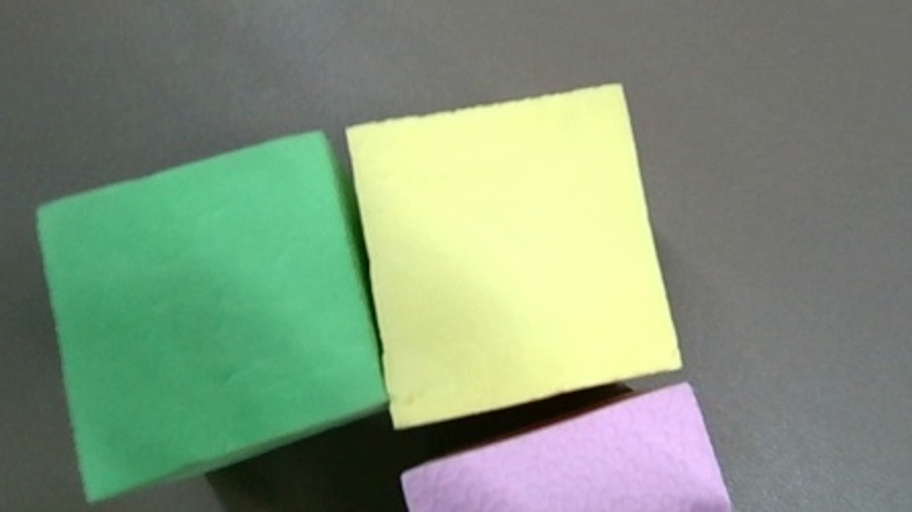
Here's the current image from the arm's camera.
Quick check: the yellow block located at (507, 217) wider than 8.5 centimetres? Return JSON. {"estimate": false}
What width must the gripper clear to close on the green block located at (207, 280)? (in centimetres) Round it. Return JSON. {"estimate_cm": 6}
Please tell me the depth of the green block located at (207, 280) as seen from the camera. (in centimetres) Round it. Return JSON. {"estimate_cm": 16}
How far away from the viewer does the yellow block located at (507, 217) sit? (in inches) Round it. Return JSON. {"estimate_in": 7}
